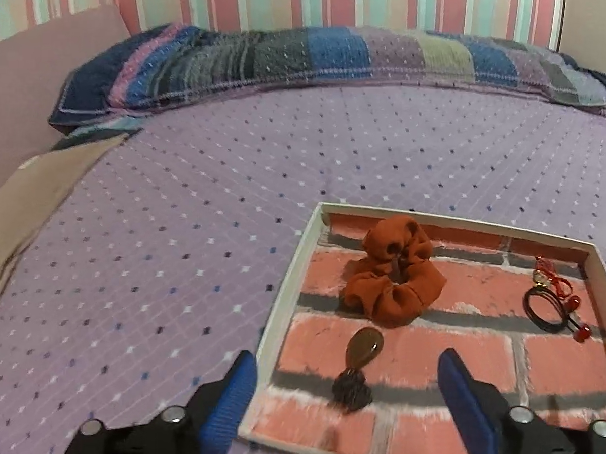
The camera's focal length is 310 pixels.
Teleop here, how wide is the orange scrunchie so I can set the jaws (centimetres)? Tell me briefly.
=> 7.1 centimeters, roughly.
